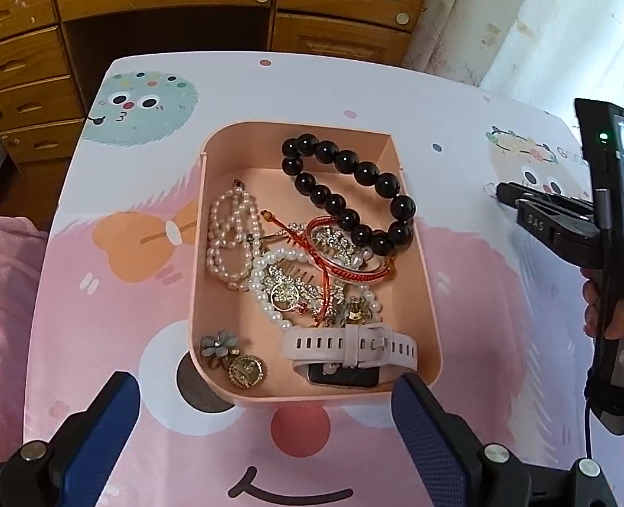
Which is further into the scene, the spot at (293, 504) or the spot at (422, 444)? spot at (293, 504)
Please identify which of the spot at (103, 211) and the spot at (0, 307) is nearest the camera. spot at (103, 211)
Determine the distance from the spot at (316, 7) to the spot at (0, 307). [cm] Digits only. 81.1
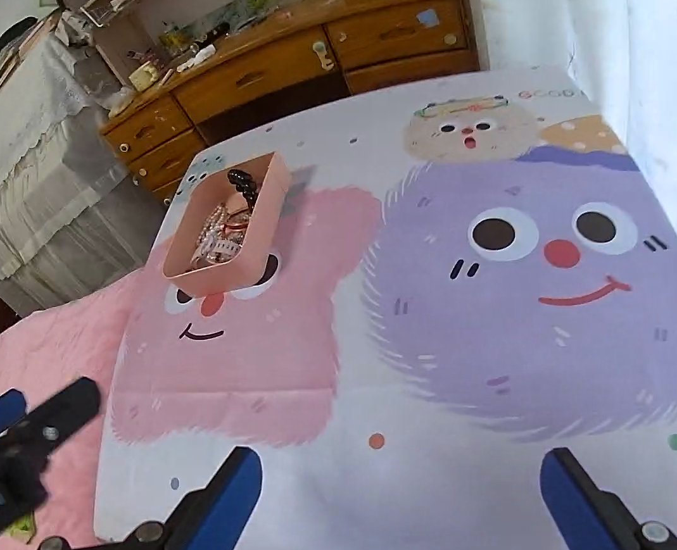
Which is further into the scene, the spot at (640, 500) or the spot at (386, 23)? spot at (386, 23)
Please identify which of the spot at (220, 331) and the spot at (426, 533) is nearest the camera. spot at (426, 533)
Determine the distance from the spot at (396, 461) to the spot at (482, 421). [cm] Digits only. 7.0
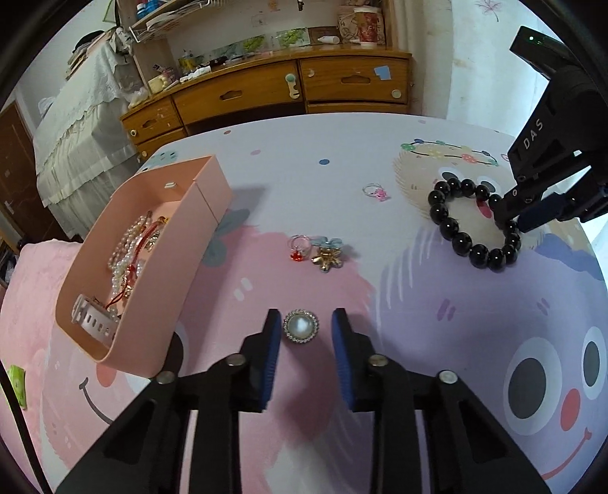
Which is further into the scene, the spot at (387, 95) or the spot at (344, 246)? spot at (387, 95)
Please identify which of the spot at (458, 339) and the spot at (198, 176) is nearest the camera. spot at (458, 339)
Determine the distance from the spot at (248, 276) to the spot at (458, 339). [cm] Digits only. 13.9
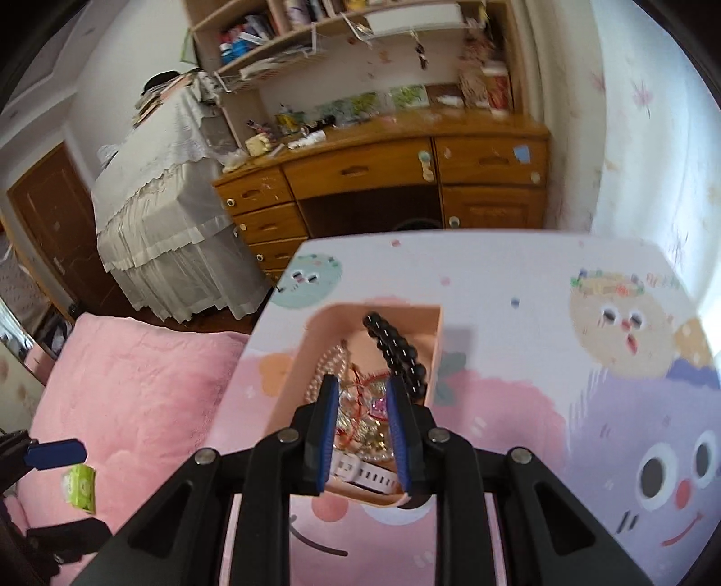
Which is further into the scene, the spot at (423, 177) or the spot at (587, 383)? spot at (423, 177)
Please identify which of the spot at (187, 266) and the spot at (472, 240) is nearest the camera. spot at (472, 240)
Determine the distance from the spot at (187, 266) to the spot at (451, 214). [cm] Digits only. 123.7
